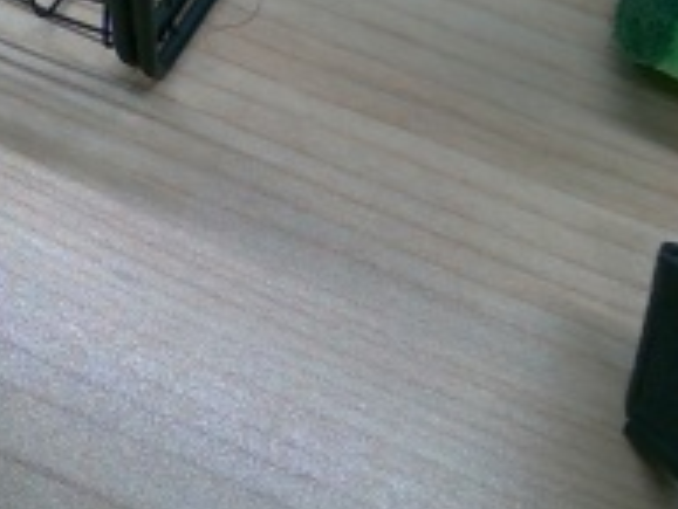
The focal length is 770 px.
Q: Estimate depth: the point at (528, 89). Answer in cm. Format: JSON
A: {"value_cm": 12.4}
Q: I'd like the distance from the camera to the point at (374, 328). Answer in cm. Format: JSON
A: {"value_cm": 10.4}
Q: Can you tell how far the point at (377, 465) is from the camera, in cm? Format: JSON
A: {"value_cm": 9.7}
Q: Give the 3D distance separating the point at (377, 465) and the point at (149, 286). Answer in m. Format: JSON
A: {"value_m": 0.037}
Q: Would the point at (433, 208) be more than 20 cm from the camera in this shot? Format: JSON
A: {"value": false}
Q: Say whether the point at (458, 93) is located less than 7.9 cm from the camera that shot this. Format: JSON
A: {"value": false}
